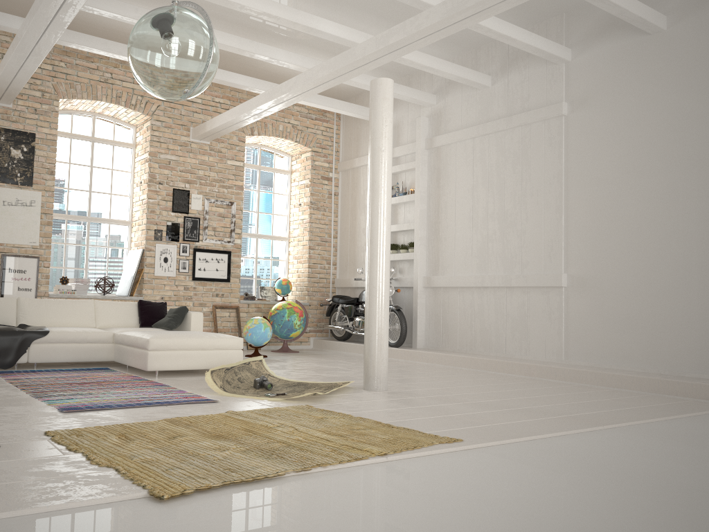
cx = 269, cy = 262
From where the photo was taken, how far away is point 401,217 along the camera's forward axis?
1048 cm

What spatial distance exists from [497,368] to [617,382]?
154 centimetres

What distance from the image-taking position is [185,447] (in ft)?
11.2

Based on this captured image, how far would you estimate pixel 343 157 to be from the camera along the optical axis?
11.9 m

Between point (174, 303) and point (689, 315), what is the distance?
693cm

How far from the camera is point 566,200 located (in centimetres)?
800

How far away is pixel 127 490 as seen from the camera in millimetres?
2660

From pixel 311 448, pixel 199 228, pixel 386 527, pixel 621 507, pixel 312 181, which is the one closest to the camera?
pixel 386 527

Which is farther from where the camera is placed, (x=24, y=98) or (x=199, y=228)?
(x=199, y=228)

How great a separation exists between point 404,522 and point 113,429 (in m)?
2.06

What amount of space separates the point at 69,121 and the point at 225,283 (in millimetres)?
3639

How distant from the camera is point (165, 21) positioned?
10.4 feet

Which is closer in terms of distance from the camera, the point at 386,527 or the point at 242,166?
the point at 386,527

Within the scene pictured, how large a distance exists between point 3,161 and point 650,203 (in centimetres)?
831

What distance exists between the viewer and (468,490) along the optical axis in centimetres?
290

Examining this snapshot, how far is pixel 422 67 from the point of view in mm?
8440

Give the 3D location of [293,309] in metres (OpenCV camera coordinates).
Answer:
(0.41, 0.77, 10.27)

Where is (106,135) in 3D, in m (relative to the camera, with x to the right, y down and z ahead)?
(-2.69, -2.11, 10.21)

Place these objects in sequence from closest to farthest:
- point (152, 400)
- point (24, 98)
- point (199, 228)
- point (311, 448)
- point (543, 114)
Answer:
point (311, 448) < point (152, 400) < point (543, 114) < point (24, 98) < point (199, 228)

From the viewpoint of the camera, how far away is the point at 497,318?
8747mm

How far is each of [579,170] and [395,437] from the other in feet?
18.3

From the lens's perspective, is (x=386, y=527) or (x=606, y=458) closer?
(x=386, y=527)

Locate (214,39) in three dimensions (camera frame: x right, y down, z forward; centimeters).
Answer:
(-29, -121, 333)
